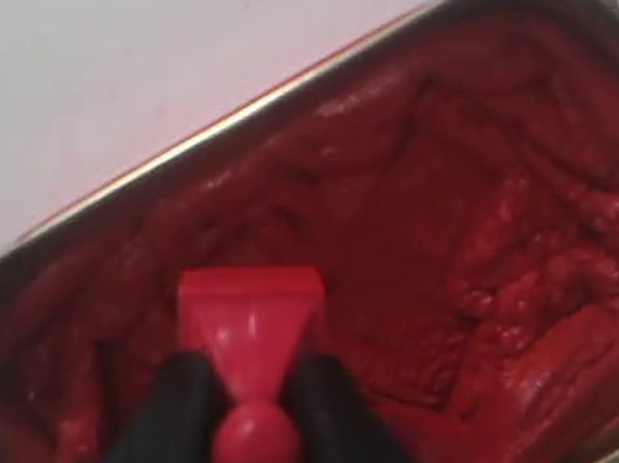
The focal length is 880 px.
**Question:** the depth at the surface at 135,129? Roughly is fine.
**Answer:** 16 centimetres

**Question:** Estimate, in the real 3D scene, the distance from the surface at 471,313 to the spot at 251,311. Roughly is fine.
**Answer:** 5 centimetres

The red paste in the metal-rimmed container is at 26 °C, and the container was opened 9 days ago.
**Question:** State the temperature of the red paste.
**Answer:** The red paste is at 26 °C.

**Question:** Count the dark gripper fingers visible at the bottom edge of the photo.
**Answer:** There are two dark gripper fingers.

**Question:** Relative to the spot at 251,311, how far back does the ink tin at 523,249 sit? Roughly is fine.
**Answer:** 4 centimetres

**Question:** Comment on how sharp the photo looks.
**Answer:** Soft and slightly blurry

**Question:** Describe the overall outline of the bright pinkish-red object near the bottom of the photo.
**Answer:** Flared, with a wide flat top

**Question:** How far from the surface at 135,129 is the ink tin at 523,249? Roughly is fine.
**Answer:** 7 centimetres

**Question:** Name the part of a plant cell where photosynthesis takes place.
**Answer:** Photosynthesis takes place in the chloroplasts.

